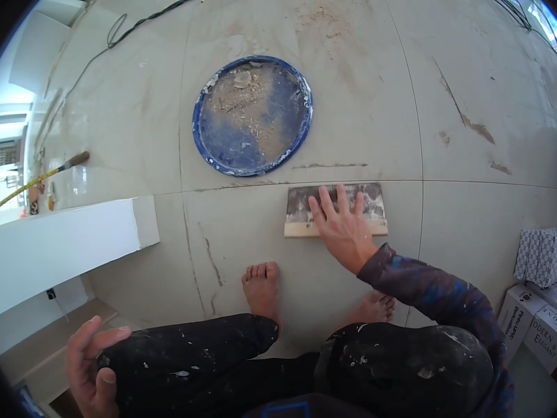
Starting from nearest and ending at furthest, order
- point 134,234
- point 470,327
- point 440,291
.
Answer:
point 470,327 < point 440,291 < point 134,234

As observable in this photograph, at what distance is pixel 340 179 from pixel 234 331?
1.227 feet

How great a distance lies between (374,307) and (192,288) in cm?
53.2

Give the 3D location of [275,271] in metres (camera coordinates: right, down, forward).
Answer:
(-0.008, 0.147, 0.494)

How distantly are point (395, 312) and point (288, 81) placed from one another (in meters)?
0.61

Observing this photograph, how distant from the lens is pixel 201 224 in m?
0.55

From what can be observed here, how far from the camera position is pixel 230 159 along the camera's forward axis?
0.49 meters

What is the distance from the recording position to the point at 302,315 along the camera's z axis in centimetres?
49.4

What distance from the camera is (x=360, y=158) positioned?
1.363 ft

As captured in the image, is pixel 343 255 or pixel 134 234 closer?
pixel 343 255

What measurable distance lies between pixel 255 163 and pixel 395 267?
1.170 ft

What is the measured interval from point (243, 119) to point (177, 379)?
1.679 ft

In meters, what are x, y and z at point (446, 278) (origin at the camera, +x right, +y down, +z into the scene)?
(0.268, 0.111, 0.251)

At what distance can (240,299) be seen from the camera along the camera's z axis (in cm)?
55.8

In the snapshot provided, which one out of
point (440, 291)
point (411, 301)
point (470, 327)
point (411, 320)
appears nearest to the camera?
point (470, 327)

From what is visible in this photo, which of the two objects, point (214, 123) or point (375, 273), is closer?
point (375, 273)

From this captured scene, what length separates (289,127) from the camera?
44.1 centimetres

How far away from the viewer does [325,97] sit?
411 mm

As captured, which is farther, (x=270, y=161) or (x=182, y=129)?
(x=182, y=129)

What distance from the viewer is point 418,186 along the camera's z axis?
1.252 feet

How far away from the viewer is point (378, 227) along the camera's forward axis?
365 millimetres

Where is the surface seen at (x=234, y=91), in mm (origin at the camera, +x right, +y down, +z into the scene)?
(-111, -286, 458)

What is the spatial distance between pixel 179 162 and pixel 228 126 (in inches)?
7.21
